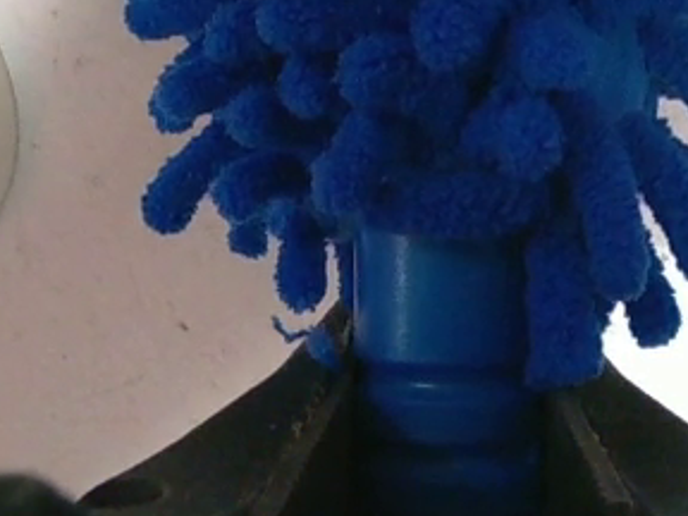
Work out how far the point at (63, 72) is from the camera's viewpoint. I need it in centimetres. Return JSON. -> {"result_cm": 25.8}
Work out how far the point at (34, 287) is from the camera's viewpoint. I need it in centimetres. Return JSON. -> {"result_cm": 28.1}
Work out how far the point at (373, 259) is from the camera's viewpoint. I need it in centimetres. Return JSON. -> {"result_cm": 11.2}
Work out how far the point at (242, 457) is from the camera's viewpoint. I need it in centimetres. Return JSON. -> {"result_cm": 8.8}
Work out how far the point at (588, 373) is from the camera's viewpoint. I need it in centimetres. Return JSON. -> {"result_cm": 10.4}
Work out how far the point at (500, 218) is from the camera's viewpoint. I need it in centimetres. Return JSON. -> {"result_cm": 10.2}
